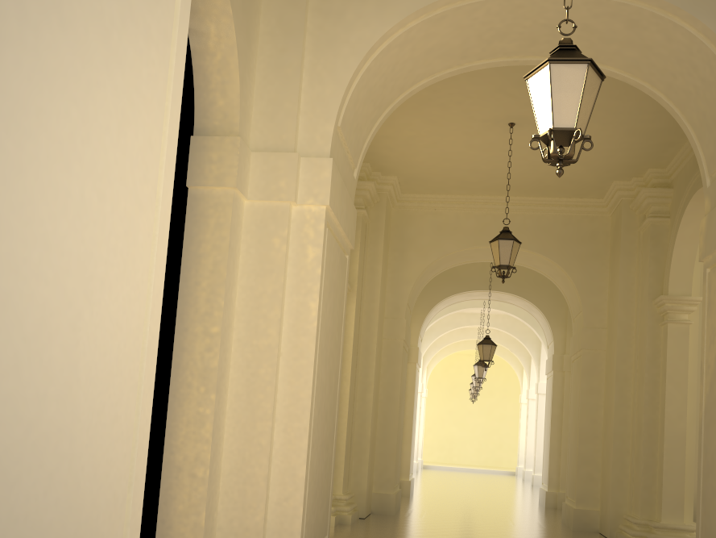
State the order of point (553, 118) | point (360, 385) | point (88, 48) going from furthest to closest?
point (360, 385) > point (553, 118) > point (88, 48)

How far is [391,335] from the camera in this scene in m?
14.5

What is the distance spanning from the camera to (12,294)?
203cm

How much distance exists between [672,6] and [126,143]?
534 cm

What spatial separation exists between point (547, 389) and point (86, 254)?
18.2 metres

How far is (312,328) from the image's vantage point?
239 inches

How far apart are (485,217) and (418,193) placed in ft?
4.81

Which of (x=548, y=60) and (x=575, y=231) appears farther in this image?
(x=575, y=231)

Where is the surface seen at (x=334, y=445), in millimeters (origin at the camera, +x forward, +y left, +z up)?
(7097, 243, -1808)

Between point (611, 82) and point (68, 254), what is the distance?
30.2 feet

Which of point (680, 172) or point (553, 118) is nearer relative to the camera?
point (553, 118)

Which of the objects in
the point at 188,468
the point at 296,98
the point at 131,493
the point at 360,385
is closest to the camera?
the point at 131,493

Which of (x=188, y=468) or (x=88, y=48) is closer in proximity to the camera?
(x=88, y=48)

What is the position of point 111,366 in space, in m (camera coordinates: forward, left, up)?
(2.58, 0.90, -0.36)

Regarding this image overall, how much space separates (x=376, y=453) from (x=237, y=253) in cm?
886

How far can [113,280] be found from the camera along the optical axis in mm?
2603

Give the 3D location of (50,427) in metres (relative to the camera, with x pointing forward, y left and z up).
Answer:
(2.19, 0.97, -0.50)

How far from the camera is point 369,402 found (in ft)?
43.6

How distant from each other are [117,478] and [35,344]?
0.74 meters

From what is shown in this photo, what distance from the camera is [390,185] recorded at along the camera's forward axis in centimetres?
1412

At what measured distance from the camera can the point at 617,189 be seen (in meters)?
13.5

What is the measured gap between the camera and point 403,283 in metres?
14.8

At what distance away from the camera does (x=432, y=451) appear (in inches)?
1557
